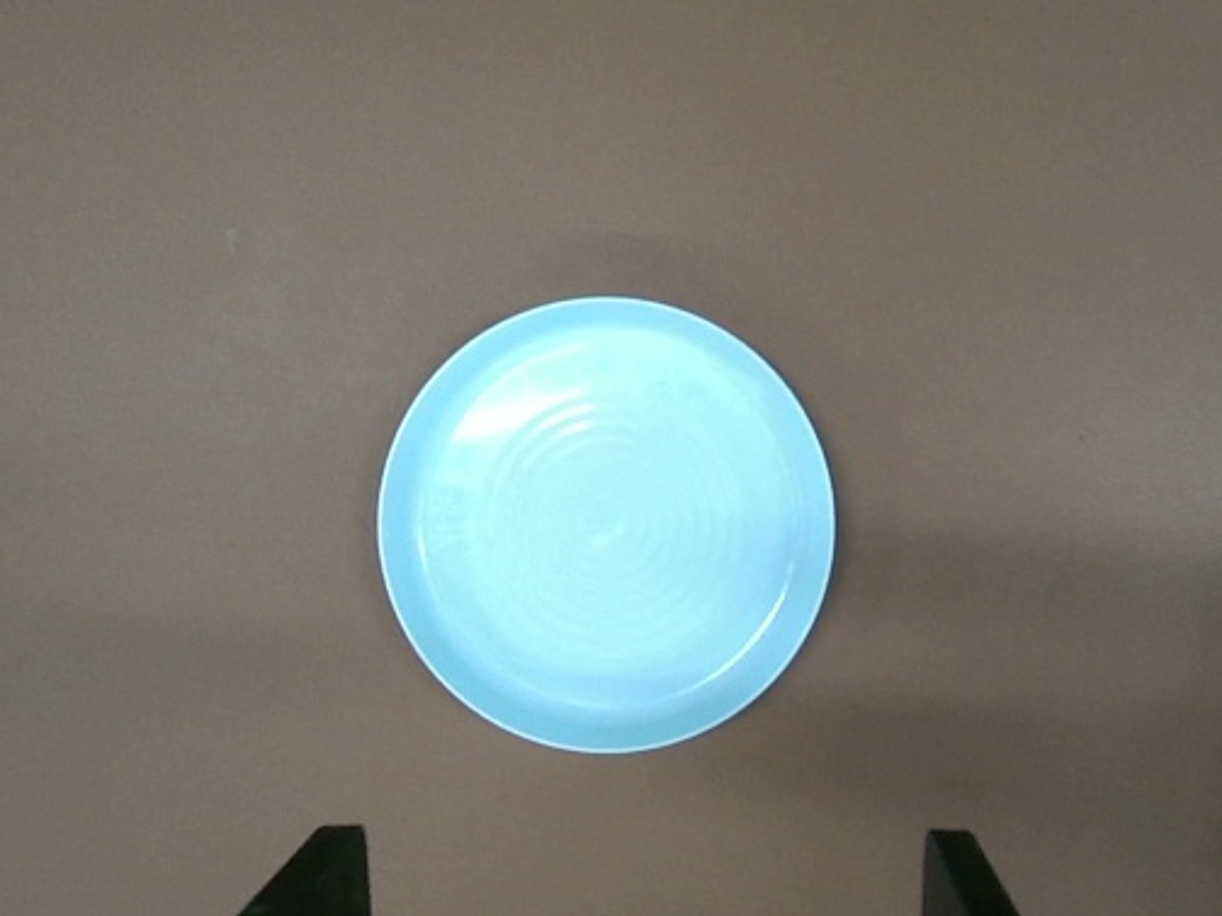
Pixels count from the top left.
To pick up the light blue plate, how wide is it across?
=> 0.185 meters.
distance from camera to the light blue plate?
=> 0.395 meters.
